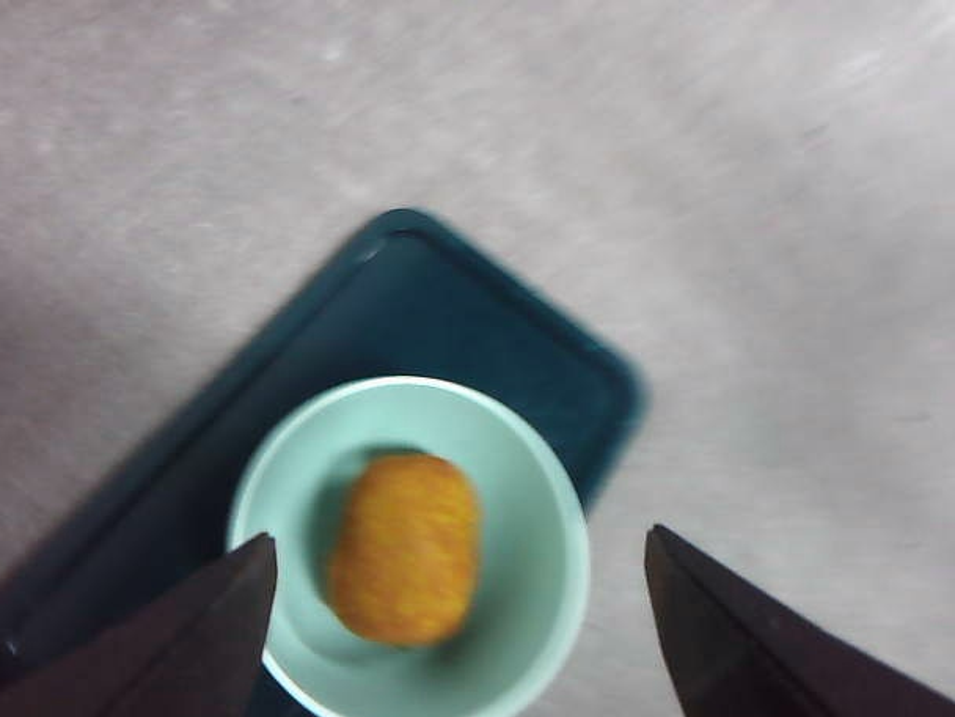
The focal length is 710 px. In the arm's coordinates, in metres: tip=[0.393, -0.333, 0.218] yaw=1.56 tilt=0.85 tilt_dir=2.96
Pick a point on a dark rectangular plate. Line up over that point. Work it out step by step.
Dark rectangular plate: pixel (404, 299)
Spot straight below the gripper: (385, 658)
Offset right in the picture ≈ 0.001 m
Offset up in the picture ≈ 0.160 m
Picture right, in the arm's axes = (cos(yaw), sin(yaw)) = (cos(1.56), sin(1.56)) = (0.011, 1.000)
Picture up, in the arm's axes = (-sin(yaw), cos(yaw)) = (-1.000, 0.011)
Move = offset right · picture right + offset up · picture up = 0.001 · (0.011, 1.000) + 0.160 · (-1.000, 0.011) = (-0.160, 0.003) m
Goal = tip + move = (0.393, -0.333) + (-0.160, 0.003) = (0.233, -0.330) m
Distance to move = √((-0.160)² + 0.003²) = 0.160 m
Lined up before moving (within 0.02 m)? 0.160 ≥ 0.02, so no
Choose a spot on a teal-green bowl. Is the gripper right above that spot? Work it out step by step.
Teal-green bowl: pixel (533, 631)
Spot straight below the gripper: (385, 658)
Offset right in the picture ≈ 0.050 m
Offset up in the picture ≈ 0.007 m
Picture right, in the arm's axes = (cos(yaw), sin(yaw)) = (cos(1.56), sin(1.56)) = (0.011, 1.000)
Picture up, in the arm's axes = (-sin(yaw), cos(yaw)) = (-1.000, 0.011)
Move = offset right · picture right + offset up · picture up = 0.050 · (0.011, 1.000) + 0.007 · (-1.000, 0.011) = (-0.006, 0.050) m
Goal = tip + move = (0.393, -0.333) + (-0.006, 0.050) = (0.387, -0.283) m
Distance to move = √((-0.006)² + 0.050²) = 0.050 m
Lined up (within 0.02 m)? 0.050 ≥ 0.02, so no
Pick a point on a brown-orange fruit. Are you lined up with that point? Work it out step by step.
Brown-orange fruit: pixel (404, 551)
Spot straight below the gripper: (385, 658)
Offset right in the picture ≈ 0.003 m
Offset up in the picture ≈ 0.033 m
Picture right, in the arm's axes = (cos(yaw), sin(yaw)) = (cos(1.56), sin(1.56)) = (0.011, 1.000)
Picture up, in the arm's axes = (-sin(yaw), cos(yaw)) = (-1.000, 0.011)
Move = offset right · picture right + offset up · picture up = 0.003 · (0.011, 1.000) + 0.033 · (-1.000, 0.011) = (-0.033, 0.003) m
Goal = tip + move = (0.393, -0.333) + (-0.033, 0.003) = (0.360, -0.330) m
Distance to move = √((-0.033)² + 0.003²) = 0.033 m
Lined up (within 0.02 m)? 0.033 ≥ 0.02, so no
